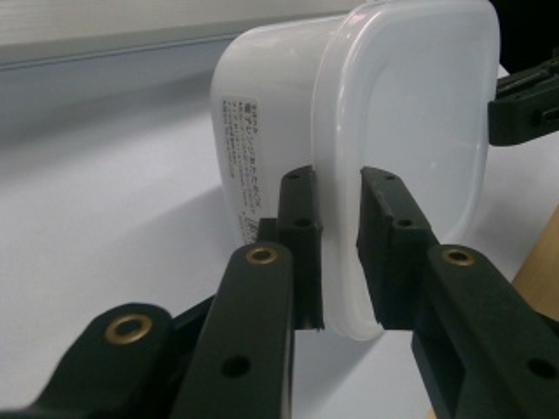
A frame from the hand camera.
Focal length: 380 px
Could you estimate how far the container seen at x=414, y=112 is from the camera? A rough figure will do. Estimated at 16 cm.
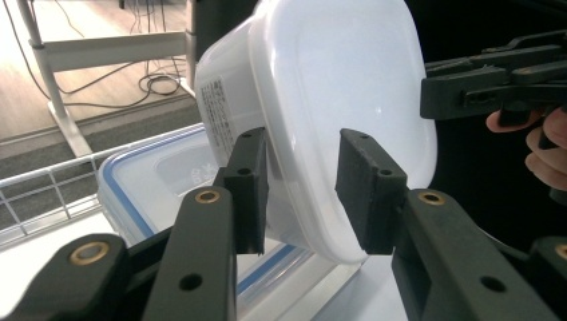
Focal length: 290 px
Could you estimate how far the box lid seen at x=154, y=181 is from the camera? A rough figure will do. Estimated at 18 cm.
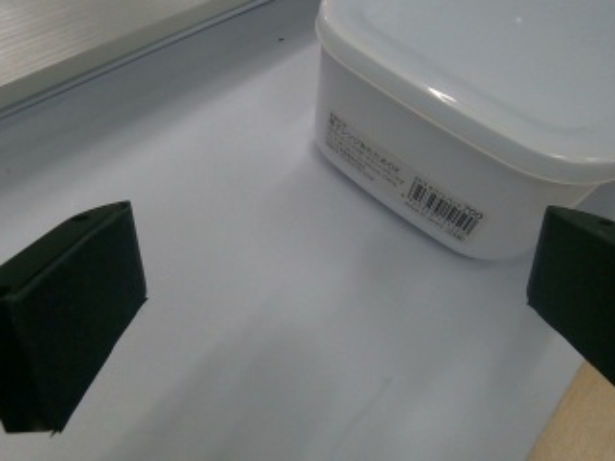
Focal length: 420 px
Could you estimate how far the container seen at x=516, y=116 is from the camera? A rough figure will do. Estimated at 12 cm.
